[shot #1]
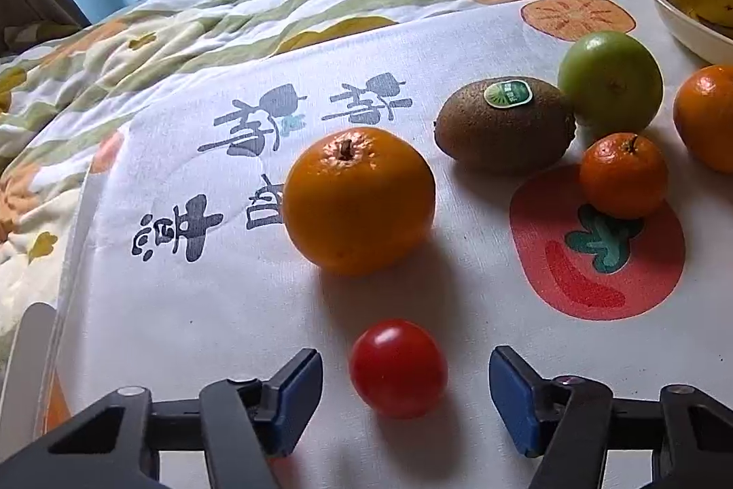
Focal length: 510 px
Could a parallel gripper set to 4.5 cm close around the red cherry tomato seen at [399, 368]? yep
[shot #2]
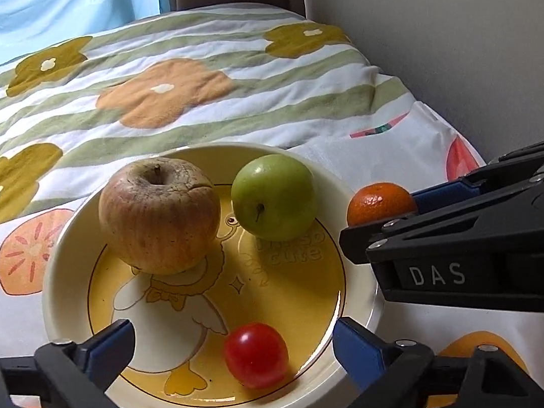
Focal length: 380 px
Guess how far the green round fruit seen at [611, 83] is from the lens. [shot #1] It's 21.3 cm away.
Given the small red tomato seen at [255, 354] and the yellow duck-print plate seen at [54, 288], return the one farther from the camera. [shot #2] the yellow duck-print plate
